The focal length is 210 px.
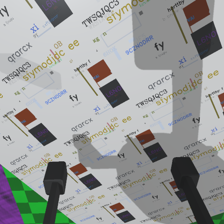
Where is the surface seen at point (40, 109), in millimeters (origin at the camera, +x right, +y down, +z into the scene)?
(-52, -2, 153)

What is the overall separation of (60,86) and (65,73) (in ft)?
0.033

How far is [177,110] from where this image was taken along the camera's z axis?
6.23 inches

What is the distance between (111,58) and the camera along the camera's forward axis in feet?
0.445

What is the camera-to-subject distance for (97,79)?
143 millimetres

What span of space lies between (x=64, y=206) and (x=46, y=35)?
0.549 ft

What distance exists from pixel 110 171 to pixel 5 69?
118 millimetres

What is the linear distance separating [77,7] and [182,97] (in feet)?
0.298

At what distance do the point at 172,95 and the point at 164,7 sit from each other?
2.26 inches

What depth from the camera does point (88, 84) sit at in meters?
0.144

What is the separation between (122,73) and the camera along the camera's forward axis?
141mm

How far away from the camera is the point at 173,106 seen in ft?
0.513

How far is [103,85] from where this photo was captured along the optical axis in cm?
14.5

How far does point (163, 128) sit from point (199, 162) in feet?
0.169

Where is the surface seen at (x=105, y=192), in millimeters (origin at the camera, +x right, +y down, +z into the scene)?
(-7, 78, 205)

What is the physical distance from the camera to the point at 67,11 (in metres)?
0.120

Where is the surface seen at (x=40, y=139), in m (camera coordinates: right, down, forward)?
(-0.057, 0.022, 0.168)

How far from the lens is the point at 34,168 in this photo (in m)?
0.184
